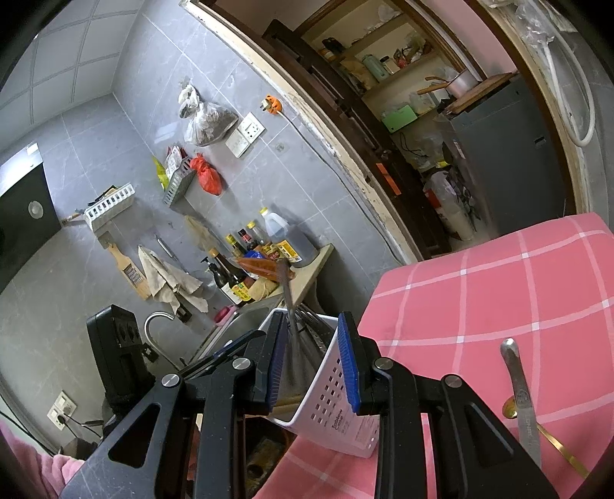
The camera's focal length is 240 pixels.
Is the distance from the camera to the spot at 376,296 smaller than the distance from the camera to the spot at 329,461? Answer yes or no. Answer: No
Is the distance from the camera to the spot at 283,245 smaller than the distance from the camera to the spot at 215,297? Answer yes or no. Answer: Yes
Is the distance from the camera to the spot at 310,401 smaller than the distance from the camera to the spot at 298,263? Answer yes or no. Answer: Yes
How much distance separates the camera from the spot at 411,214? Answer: 137.5cm
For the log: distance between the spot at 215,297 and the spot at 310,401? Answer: 96.7cm
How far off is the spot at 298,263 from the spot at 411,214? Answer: 91.3cm
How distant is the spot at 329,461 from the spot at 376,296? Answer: 30.5cm
